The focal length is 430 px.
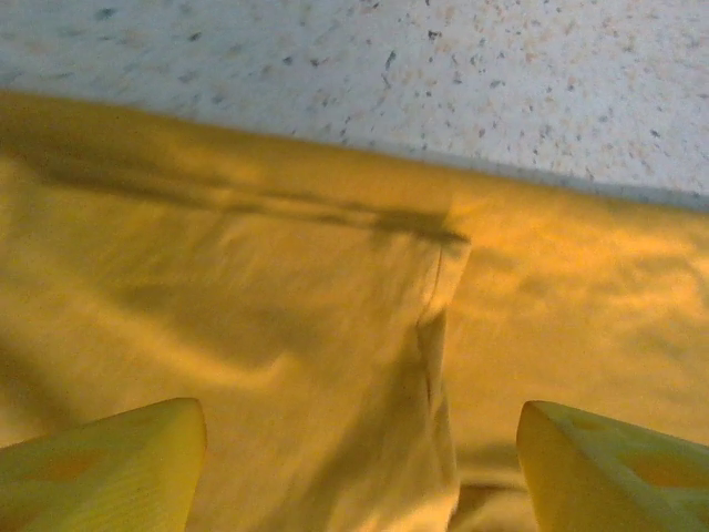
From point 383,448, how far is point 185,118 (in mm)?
127

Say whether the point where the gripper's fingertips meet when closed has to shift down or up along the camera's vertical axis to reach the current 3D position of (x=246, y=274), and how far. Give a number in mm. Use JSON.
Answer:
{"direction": "up", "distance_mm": 31}

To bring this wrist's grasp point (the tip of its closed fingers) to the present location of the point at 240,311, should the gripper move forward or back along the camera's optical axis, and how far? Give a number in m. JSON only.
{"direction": "forward", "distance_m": 0.048}

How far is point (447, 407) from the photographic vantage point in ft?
0.489

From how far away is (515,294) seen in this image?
0.170 m

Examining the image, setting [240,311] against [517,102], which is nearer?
[240,311]

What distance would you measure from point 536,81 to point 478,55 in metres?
0.027

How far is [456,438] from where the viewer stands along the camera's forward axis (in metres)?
0.171

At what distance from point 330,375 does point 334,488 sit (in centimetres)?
3.9

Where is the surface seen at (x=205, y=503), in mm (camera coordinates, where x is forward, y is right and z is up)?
(144, -50, -81)

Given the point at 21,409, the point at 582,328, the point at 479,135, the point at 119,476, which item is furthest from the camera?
the point at 582,328

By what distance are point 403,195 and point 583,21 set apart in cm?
10.1

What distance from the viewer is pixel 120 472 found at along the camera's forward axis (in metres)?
0.063

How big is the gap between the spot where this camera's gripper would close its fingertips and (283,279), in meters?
0.063

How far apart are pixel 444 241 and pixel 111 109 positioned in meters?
0.114

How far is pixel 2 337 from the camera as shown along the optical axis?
12.4 centimetres

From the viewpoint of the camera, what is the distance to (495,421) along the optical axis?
17.6cm

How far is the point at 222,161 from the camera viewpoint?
13.2cm

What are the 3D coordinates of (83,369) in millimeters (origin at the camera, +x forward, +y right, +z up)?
(131, -83, -32)

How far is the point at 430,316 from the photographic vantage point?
0.157m

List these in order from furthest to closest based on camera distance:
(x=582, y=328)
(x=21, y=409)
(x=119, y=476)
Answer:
(x=582, y=328) > (x=21, y=409) > (x=119, y=476)

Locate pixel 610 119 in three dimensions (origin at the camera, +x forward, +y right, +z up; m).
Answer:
(0.175, 0.105, 0.060)

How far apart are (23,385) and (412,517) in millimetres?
127

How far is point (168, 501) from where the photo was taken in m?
0.079

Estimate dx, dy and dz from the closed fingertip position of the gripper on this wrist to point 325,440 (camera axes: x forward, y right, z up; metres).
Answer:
(0.060, -0.012, -0.028)

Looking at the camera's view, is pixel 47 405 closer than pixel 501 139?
Yes
